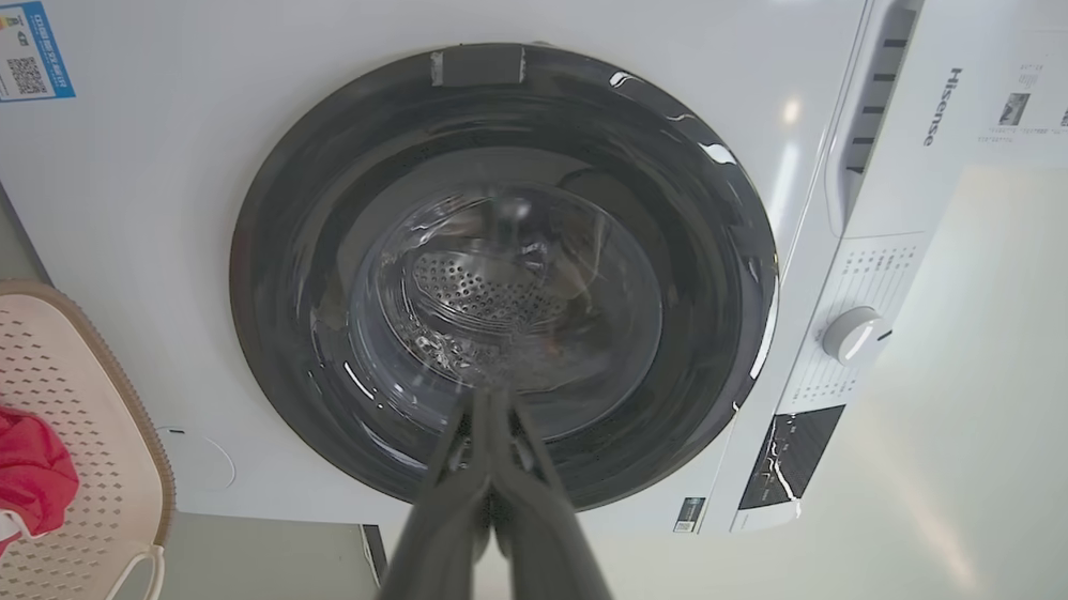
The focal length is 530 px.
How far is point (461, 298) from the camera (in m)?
0.569
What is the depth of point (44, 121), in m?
0.449
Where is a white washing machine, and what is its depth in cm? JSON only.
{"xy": [399, 180], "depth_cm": 45.5}
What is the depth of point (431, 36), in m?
0.397
